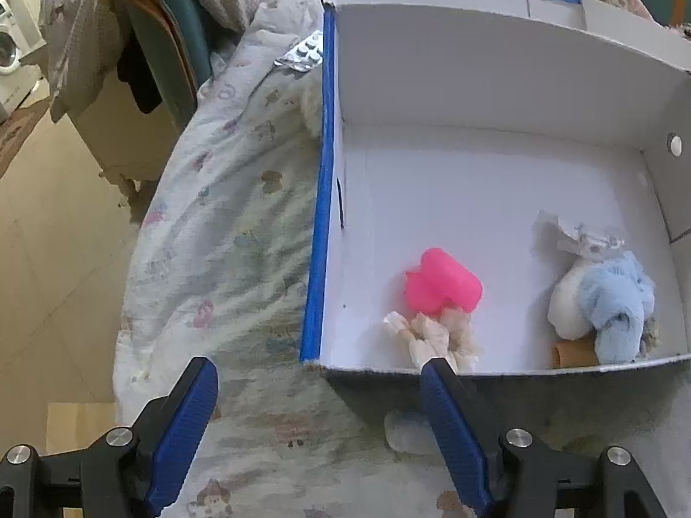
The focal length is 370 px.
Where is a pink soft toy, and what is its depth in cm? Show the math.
Position in the image: (442, 281)
Opposite edges: (421, 312), (461, 264)
Apparent size = √((461 - 421)² + (312 - 264)²) = 62 px
Actual size ≈ 4.0 cm
Depth = focal length · actual size / apparent size = 370 · 4.0 / 62 = 23.9 cm
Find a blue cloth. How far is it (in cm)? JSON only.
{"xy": [616, 292], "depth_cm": 17.8}
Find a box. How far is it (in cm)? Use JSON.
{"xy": [482, 102], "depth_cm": 27.5}
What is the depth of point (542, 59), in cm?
21.8
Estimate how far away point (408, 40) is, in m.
0.23
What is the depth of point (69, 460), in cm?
6.5
